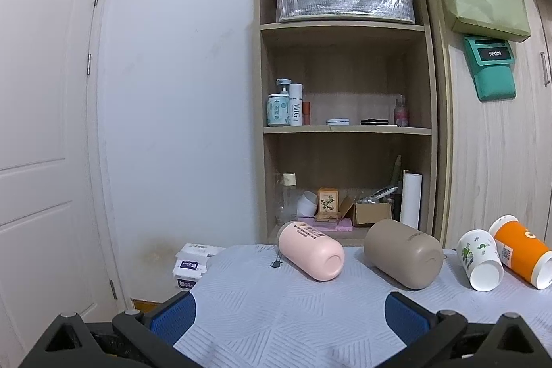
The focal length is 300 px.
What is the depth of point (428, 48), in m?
0.629
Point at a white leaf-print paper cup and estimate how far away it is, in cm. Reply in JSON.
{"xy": [480, 259], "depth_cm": 33.8}
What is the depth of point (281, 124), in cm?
76.6
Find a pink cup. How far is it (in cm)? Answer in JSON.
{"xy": [310, 251], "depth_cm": 39.5}
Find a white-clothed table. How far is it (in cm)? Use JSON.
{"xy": [283, 317], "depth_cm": 31.9}
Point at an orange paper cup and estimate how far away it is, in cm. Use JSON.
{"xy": [526, 253], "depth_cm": 34.3}
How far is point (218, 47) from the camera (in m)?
1.031
